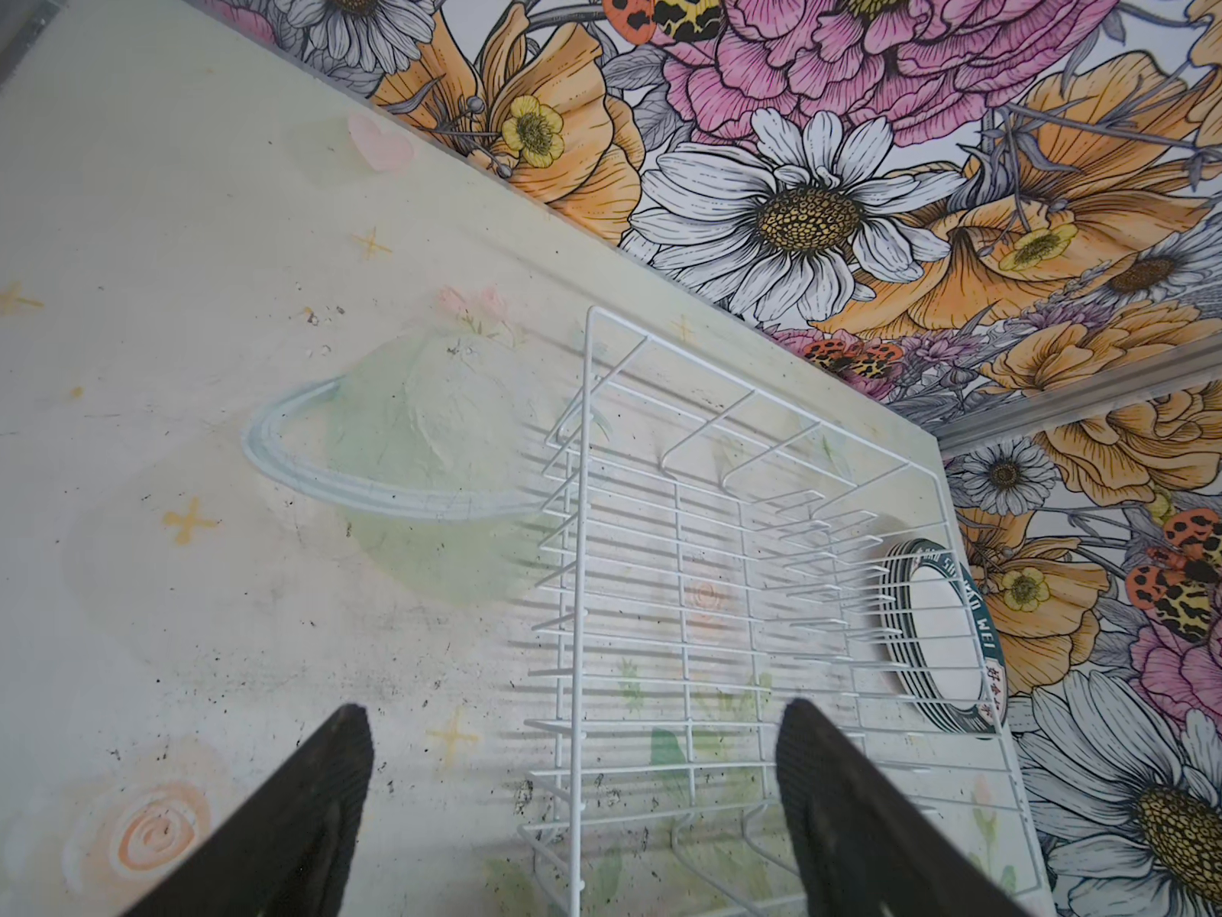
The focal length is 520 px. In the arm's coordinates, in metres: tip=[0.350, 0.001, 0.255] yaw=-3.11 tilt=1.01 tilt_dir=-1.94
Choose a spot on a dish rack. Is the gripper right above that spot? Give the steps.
Dish rack: pixel (726, 510)
Going straight down, the gripper lands at: (337, 715)
Offset right in the picture ≈ 0.332 m
Offset up in the picture ≈ 0.163 m
Picture right, in the arm's axes = (cos(yaw), sin(yaw)) = (cos(-3.11), sin(-3.11)) = (-1.000, -0.032)
Picture up, in the arm's axes = (-sin(yaw), cos(yaw)) = (0.032, -1.000)
Move = offset right * picture right + offset up * picture up = 0.332 * (-1.000, -0.032) + 0.163 * (0.032, -1.000) = (-0.327, -0.174) m
Goal = tip + move = (0.350, 0.001) + (-0.327, -0.174) = (0.023, -0.173) m
Length of the move = sqrt((-0.327)^2 + (-0.174)^2) = 0.370 m
Lined up (within 0.02 m)? 0.370 >= 0.02, so no
